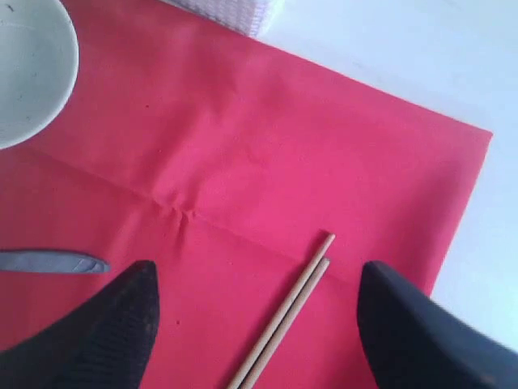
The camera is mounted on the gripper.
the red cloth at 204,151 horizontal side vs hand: left
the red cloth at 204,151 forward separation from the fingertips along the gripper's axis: 20.6 cm
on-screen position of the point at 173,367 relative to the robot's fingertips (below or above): below
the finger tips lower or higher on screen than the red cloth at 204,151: lower
